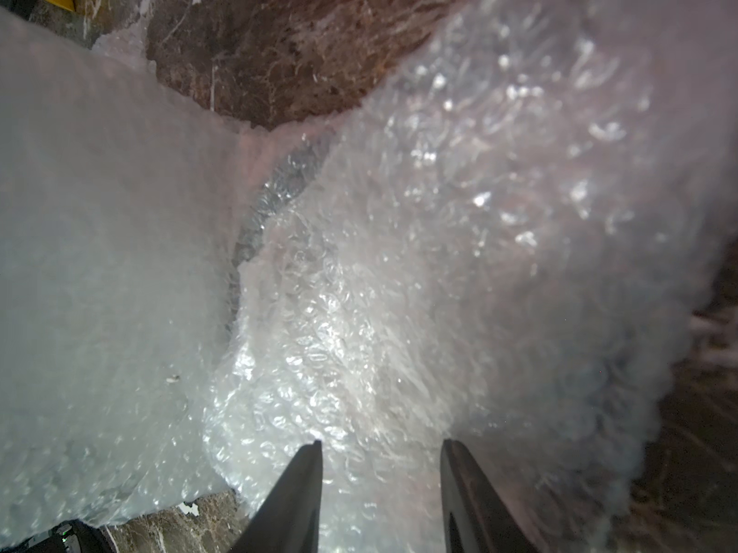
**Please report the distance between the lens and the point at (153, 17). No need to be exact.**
21cm

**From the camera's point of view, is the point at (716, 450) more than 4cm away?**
Yes

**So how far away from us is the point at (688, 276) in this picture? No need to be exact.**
8cm

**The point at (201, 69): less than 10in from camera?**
Yes

